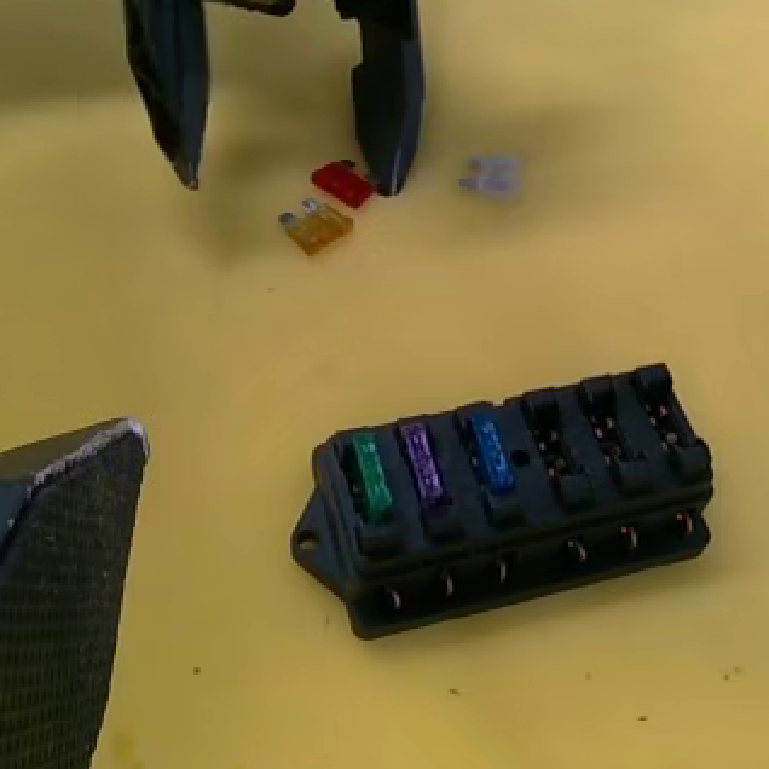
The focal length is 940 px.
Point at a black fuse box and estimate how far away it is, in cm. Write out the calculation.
Position in the image: (480, 506)
Endpoints: (292, 551), (708, 449)
Apparent span = sqrt((708 - 292)^2 + (551 - 449)^2) = 428 px
Physical span: about 10.4 cm
Depth = focal length * physical span / apparent span = 940 * 10.4 / 428 = 22.8 cm
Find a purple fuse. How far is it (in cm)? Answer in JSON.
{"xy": [417, 438], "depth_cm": 22.1}
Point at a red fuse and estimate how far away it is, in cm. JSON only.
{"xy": [342, 180], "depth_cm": 30.5}
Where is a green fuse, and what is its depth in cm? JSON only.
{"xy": [373, 480], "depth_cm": 21.5}
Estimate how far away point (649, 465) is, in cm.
22.3
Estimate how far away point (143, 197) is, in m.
0.298
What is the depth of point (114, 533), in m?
0.097
